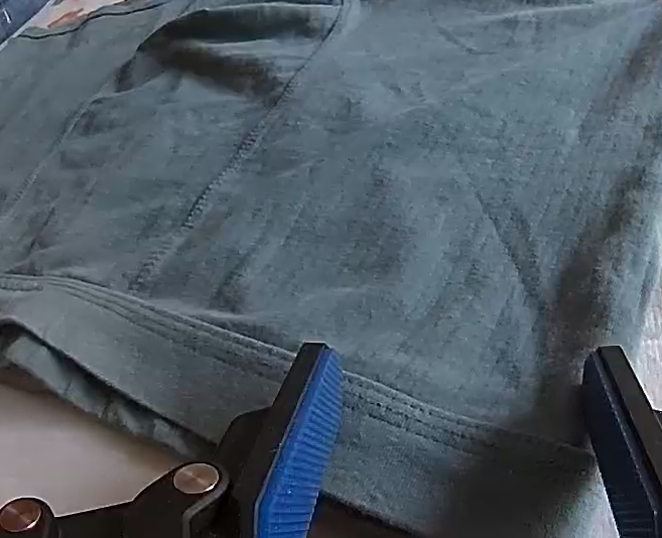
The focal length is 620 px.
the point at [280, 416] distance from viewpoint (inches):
4.0
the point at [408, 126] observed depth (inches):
8.3
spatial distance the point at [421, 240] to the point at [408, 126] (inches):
2.1
